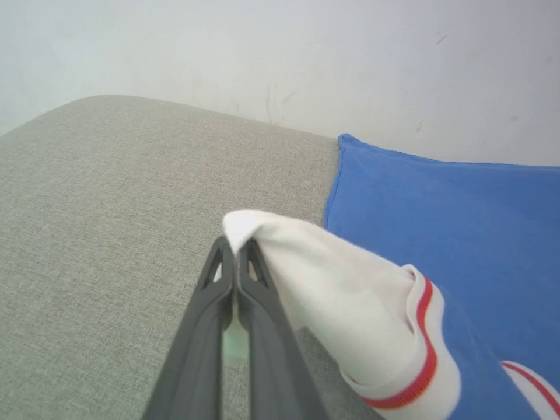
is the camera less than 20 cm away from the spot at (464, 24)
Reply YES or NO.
NO.
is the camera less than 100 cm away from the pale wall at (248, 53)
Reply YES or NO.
YES.
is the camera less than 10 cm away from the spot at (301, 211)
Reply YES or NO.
NO.
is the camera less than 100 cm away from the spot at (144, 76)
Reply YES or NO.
YES.
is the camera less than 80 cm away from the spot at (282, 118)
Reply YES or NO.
YES.
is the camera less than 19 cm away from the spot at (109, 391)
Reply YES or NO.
YES.
